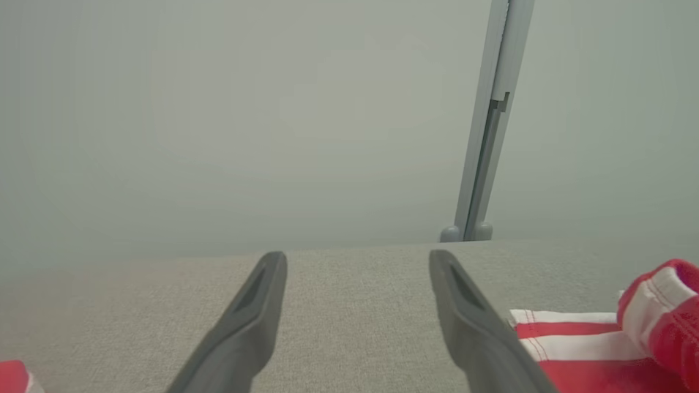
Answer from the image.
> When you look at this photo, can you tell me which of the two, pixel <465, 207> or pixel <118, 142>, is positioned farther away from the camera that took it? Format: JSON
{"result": "pixel <465, 207>"}
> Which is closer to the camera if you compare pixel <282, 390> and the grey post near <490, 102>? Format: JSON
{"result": "pixel <282, 390>"}
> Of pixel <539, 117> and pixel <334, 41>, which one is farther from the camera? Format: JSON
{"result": "pixel <539, 117>"}
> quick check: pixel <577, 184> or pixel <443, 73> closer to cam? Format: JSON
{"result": "pixel <443, 73>"}
